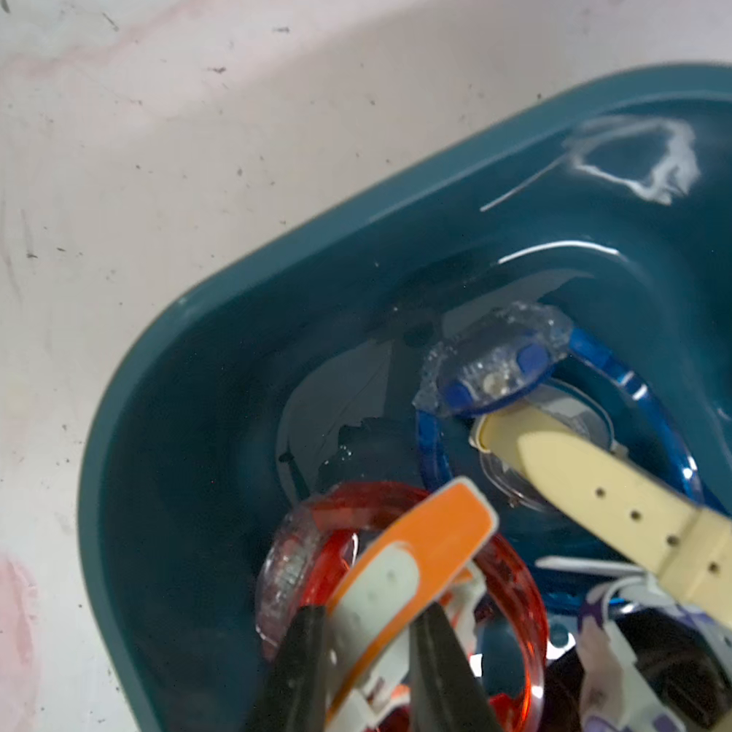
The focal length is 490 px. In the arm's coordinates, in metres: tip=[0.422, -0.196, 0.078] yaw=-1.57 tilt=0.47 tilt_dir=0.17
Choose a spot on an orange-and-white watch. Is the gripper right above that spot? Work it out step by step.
Orange-and-white watch: pixel (407, 558)
Where the gripper would land: (369, 632)
Error right in the picture ≈ 0.008 m
Error up in the picture ≈ 0.017 m
Picture right, in the arm's axes = (cos(yaw), sin(yaw)) = (cos(-1.57), sin(-1.57)) = (0.001, -1.000)
Picture up, in the arm's axes = (-sin(yaw), cos(yaw)) = (1.000, 0.001)
Move = error right × picture right + error up × picture up = 0.008 × (0.001, -1.000) + 0.017 × (1.000, 0.001) = (0.017, -0.008) m
Goal = tip + move = (0.422, -0.196) + (0.017, -0.008) = (0.439, -0.204) m
Length of the move = √(0.017² + (-0.008)²) = 0.019 m
Lined up (within 0.02 m)? 0.019 < 0.02, so yes
